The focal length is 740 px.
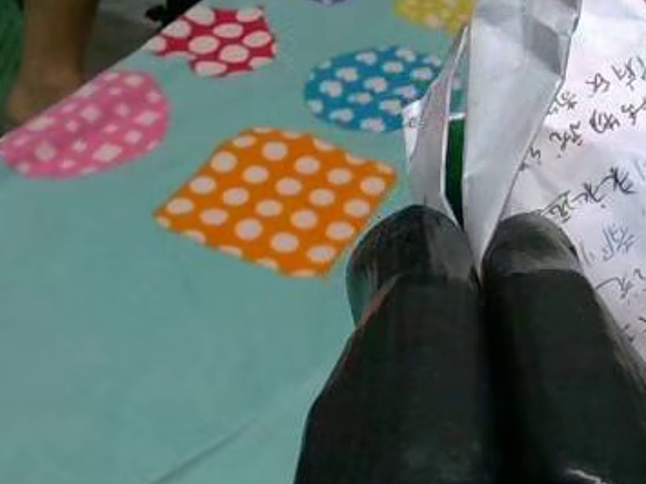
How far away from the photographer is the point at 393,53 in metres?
0.695

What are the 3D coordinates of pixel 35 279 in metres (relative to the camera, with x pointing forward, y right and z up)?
(0.488, -0.178, -0.023)

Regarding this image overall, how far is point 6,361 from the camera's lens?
442 mm

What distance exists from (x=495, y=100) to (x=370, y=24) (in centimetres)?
66.0

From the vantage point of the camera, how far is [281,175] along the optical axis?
22.46 inches

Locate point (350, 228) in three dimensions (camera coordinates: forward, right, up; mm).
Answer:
(532, 20, 10)

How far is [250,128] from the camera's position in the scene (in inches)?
23.99

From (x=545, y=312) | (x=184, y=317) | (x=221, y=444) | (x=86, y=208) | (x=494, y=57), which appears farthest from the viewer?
(x=86, y=208)

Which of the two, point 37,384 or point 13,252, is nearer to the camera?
point 37,384

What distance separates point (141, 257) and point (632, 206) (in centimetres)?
42.6

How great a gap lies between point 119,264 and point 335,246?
14.2cm

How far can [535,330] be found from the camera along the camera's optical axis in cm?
6.8

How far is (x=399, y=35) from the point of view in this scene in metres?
0.718

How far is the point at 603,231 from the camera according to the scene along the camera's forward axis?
0.114 m

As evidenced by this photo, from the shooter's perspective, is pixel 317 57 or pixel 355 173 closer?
pixel 355 173

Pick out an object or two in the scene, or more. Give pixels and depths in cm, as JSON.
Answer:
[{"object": "crumpled paper", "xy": [610, 146], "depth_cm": 11.3}]

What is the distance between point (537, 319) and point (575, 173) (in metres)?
0.053

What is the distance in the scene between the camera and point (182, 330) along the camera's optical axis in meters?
0.460
